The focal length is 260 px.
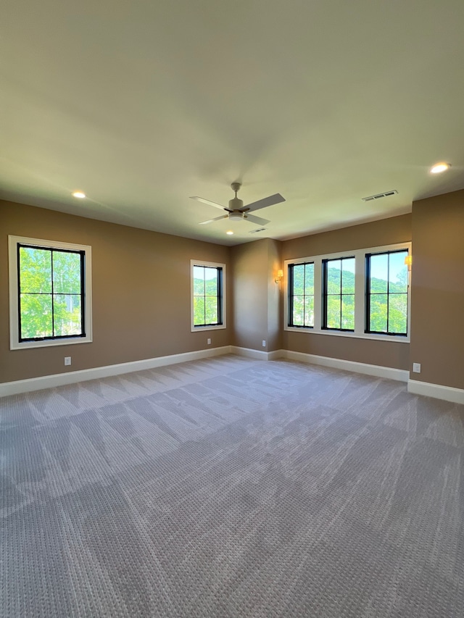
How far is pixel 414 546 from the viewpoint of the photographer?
5.08 feet

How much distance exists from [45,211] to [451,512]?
5.87 m

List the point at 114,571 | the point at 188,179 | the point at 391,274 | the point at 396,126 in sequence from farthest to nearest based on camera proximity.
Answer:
the point at 391,274 → the point at 188,179 → the point at 396,126 → the point at 114,571

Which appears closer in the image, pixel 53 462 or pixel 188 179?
pixel 53 462

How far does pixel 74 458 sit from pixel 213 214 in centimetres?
370

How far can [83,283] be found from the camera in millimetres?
4672

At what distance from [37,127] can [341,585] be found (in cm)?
378

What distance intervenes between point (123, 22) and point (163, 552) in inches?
116

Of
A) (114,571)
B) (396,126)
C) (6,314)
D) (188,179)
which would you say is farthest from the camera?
(6,314)

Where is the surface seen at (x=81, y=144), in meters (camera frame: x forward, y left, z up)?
(2.46, 1.40, 1.54)

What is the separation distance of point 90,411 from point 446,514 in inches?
143

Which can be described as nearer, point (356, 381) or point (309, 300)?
point (356, 381)

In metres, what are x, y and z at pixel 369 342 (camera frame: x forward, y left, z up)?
(4.95, -2.59, -0.63)

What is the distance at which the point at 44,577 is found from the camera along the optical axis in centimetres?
138

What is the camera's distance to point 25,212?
13.2 ft

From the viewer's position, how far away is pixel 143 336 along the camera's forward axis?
5383 millimetres

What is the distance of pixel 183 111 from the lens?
6.63ft

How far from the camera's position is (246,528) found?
1.67 metres

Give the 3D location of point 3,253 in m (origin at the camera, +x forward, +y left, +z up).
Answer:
(3.85, 3.35, 0.82)

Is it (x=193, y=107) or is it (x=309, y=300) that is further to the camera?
(x=309, y=300)

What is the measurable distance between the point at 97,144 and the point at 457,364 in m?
5.06

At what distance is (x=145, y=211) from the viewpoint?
4.32 meters

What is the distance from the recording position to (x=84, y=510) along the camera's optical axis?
182 cm
